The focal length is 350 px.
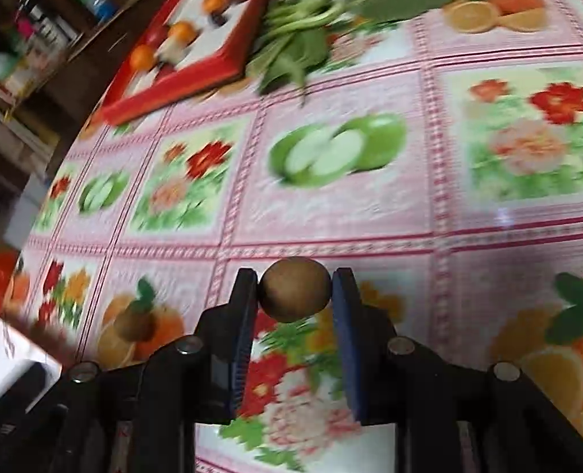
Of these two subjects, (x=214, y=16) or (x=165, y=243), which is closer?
(x=165, y=243)

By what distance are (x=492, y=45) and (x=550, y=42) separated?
4.4cm

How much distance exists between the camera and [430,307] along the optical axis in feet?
0.459

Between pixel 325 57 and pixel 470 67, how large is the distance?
0.369 ft

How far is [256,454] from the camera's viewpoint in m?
0.143

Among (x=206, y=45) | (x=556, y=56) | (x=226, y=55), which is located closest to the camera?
(x=556, y=56)

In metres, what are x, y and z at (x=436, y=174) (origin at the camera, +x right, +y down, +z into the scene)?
(0.072, -0.029, 0.164)

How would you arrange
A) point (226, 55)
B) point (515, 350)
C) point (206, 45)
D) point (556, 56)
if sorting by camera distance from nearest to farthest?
1. point (515, 350)
2. point (556, 56)
3. point (226, 55)
4. point (206, 45)

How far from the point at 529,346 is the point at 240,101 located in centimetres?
26.1

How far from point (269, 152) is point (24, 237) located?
299.0 centimetres

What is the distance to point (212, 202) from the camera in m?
0.230

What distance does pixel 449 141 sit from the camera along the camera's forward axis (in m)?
0.167

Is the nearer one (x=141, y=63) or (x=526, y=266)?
(x=526, y=266)

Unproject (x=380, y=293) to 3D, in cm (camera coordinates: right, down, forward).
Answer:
(3.9, 2.6, 15.3)

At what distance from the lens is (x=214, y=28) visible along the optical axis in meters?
0.357

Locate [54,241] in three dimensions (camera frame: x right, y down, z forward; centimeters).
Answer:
(-25.3, 1.3, 31.8)

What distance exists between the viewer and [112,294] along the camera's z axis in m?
0.238

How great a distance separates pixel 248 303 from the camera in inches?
3.91

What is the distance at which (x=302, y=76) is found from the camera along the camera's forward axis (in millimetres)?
240

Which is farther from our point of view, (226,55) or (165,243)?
(226,55)

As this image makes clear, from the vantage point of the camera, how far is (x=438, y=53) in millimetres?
196

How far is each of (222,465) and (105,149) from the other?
34.9 centimetres

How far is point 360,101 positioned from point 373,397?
186 millimetres
